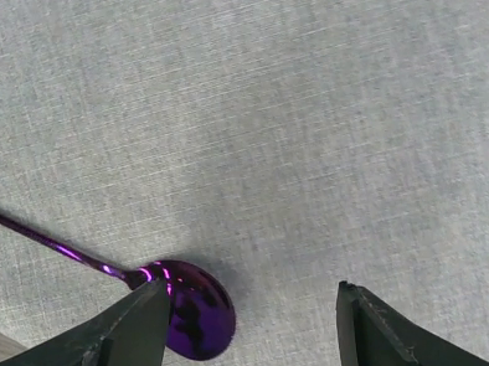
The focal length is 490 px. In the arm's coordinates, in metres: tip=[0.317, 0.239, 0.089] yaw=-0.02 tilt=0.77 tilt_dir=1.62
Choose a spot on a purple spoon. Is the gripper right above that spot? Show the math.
Purple spoon: at (201, 333)
Where the gripper would land: (267, 264)
Error right in the image ~ -0.026 m
Error up in the image ~ -0.027 m
Image right, in the arm's axes = (cos(yaw), sin(yaw)) = (cos(-0.02), sin(-0.02)) = (1.000, -0.020)
Image up, in the arm's axes = (-sin(yaw), cos(yaw)) = (0.020, 1.000)
Move = error right * image right + error up * image up = -0.026 * (1.000, -0.020) + (-0.027) * (0.020, 1.000) = (-0.027, -0.026) m
Goal = tip + move = (0.317, 0.239) + (-0.027, -0.026) = (0.290, 0.213) m
Length of the move = sqrt((-0.027)**2 + (-0.026)**2) = 0.037 m
Lined up (within 0.02 m)? 0.037 >= 0.02, so no
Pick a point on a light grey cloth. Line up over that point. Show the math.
Light grey cloth: at (298, 117)
Where the gripper would land: (267, 264)
Error right in the image ~ 0.014 m
Error up in the image ~ 0.064 m
Image right, in the arm's axes = (cos(yaw), sin(yaw)) = (cos(-0.02), sin(-0.02)) = (1.000, -0.020)
Image up, in the arm's axes = (-sin(yaw), cos(yaw)) = (0.020, 1.000)
Move = error right * image right + error up * image up = 0.014 * (1.000, -0.020) + 0.064 * (0.020, 1.000) = (0.015, 0.064) m
Goal = tip + move = (0.317, 0.239) + (0.015, 0.064) = (0.332, 0.303) m
Length of the move = sqrt(0.015**2 + 0.064**2) = 0.066 m
Lined up already (within 0.02 m)? 0.066 >= 0.02, so no
